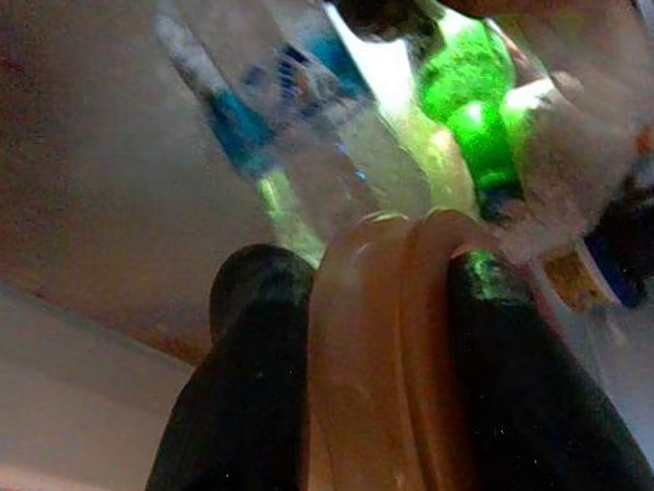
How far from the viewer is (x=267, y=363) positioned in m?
0.065

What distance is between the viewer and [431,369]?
2.68 inches

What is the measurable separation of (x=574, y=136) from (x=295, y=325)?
0.308 m

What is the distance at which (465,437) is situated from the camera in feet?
0.211

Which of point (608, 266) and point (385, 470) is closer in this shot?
point (385, 470)

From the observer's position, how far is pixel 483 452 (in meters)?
0.060

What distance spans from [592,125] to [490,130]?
0.202 feet

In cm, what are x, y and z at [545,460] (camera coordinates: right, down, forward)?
(2.3, 2.2, 5.4)

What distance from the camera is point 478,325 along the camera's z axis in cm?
6.8

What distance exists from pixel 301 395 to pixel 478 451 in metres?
0.022

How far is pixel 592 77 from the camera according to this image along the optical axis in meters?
0.302

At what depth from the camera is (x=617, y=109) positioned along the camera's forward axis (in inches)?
12.48

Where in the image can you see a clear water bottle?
(290, 95)

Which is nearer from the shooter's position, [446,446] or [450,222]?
[446,446]

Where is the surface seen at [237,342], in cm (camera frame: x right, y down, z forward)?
(-1.1, 1.3, 6.9)

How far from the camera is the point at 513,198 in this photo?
1.078 ft

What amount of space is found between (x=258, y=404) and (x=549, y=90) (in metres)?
0.321

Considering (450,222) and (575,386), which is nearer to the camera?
(575,386)
